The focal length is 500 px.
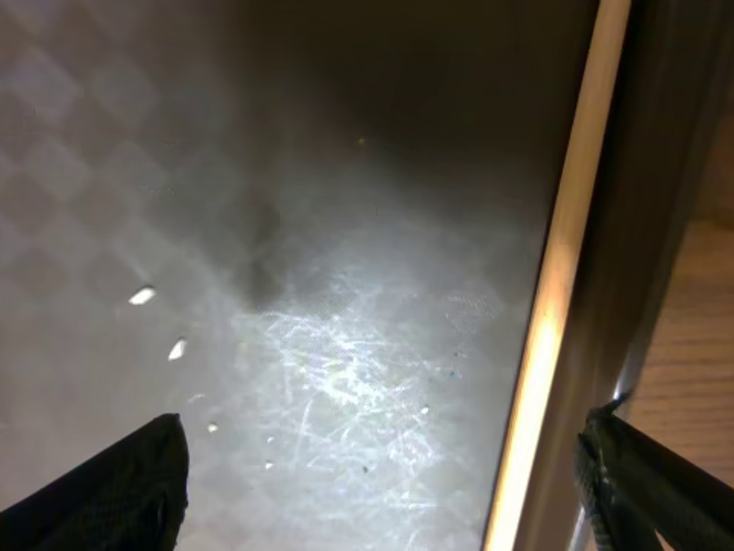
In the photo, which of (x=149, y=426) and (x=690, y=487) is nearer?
(x=690, y=487)

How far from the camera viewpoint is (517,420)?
131 mm

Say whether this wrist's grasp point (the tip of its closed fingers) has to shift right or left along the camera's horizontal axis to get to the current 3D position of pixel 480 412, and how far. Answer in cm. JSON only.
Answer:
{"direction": "right", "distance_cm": 2.9}

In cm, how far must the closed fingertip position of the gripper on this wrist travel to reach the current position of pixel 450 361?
4.0

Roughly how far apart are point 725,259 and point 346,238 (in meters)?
0.089

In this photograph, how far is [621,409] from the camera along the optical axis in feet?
0.427

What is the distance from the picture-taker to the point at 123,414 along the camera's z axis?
0.139 metres

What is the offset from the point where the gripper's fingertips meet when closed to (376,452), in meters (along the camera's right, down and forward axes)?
(0.002, 0.015, 0.044)

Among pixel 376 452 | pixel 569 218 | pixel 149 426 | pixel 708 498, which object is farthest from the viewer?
pixel 376 452

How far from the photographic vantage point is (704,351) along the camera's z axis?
123 mm

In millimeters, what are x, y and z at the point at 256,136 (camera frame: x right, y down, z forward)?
(-24, -31, 109)

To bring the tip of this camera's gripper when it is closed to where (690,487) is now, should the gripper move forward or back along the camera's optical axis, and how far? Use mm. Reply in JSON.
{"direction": "back", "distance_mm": 29}

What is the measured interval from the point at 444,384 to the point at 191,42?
99 mm

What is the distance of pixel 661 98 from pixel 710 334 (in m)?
0.060

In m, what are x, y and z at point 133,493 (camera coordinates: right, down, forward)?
(-0.037, 0.035, 0.079)

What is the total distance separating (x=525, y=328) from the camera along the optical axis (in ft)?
0.402

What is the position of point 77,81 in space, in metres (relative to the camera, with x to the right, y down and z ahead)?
(-0.063, -0.042, 0.107)

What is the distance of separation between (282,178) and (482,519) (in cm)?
11.3

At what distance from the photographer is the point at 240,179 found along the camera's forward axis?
113mm

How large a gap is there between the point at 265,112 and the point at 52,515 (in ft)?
0.267

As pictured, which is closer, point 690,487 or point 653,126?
point 690,487

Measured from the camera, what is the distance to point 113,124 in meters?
0.110

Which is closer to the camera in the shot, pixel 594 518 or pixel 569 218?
pixel 594 518

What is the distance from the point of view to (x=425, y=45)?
10.1cm

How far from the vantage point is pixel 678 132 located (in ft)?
0.342

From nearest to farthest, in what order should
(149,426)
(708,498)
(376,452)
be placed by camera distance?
(708,498)
(149,426)
(376,452)

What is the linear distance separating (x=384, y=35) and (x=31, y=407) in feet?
0.449
